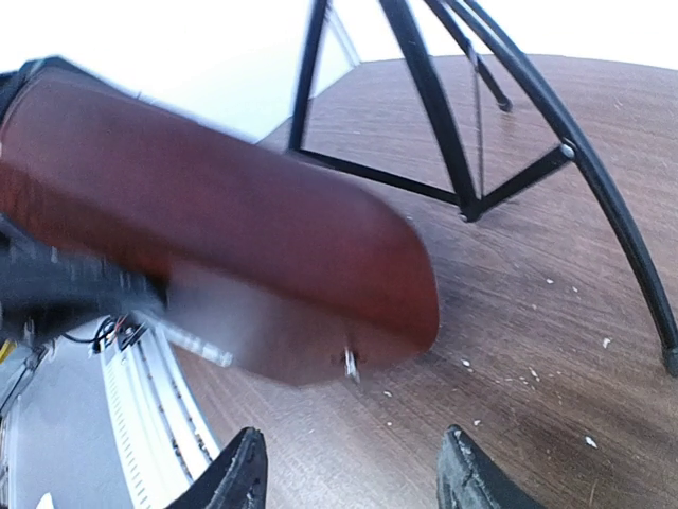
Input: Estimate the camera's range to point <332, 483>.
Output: Approximately 9 in
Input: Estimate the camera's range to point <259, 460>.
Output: Approximately 3 in
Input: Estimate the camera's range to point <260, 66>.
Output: Approximately 29 in
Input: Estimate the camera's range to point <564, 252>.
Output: Approximately 10 in
